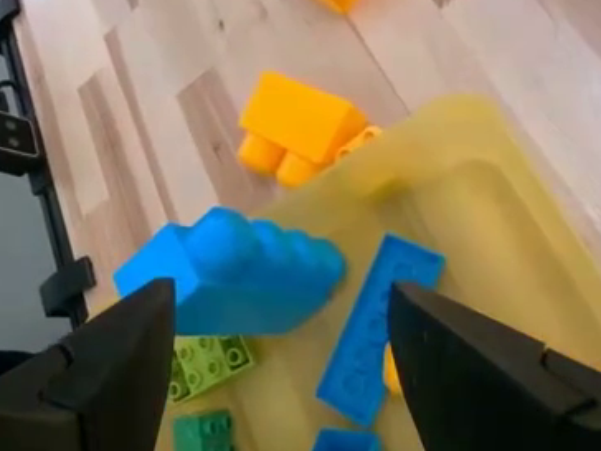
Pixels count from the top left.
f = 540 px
Find the depth of the yellow-orange block at pixel (304,119).
1: 18.3 in
2: 12.2 in

2

Find the depth of the blue block at pixel (230,268).
1: 5.8 in
2: 17.8 in
3: 8.4 in
4: 12.2 in

3

Find the depth of point (142,124).
1: 7.8 in
2: 3.8 in
3: 16.0 in

3

Find the depth of point (162,374).
1: 3.7 in
2: 12.8 in
3: 23.9 in
4: 6.8 in

1

Find the depth of point (572,235).
1: 25.9 in
2: 16.7 in
3: 10.7 in

3

